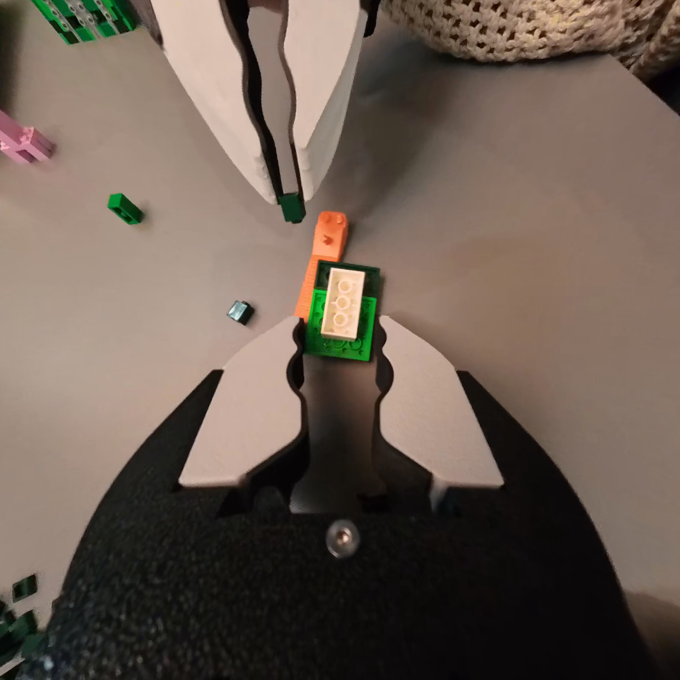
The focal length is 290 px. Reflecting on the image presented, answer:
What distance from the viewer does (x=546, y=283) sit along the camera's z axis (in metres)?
0.142

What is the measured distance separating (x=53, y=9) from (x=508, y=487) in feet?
1.472

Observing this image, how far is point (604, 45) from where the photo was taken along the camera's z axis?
0.174 m

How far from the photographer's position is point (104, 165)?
0.685 ft

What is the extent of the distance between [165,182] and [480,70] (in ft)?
0.732

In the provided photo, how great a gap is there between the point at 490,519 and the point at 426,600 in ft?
0.071

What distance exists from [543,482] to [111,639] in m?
0.080

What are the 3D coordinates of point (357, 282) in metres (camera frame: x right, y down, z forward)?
(0.008, -0.027, 0.135)

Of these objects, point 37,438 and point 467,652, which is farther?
point 37,438

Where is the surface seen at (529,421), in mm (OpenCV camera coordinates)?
(83, 36, 125)

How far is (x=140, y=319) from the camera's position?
167mm

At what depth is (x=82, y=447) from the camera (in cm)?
14.9

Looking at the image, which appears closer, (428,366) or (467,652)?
(467,652)

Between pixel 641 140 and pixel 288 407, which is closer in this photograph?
pixel 288 407

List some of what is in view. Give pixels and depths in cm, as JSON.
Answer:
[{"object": "dark green plate", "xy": [372, 276], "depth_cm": 14.7}, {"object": "white brick", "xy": [344, 301], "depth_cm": 13.4}, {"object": "bright green plate", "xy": [340, 344], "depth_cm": 13.8}, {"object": "green built block", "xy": [84, 18], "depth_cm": 24.5}, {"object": "small dark teal brick", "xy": [239, 312], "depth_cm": 15.2}, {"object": "bright green brick", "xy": [125, 209], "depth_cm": 17.8}]

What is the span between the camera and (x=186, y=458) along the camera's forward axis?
0.066m

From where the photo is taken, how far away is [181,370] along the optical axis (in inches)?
6.08

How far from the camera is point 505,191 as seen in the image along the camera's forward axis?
16.0 cm
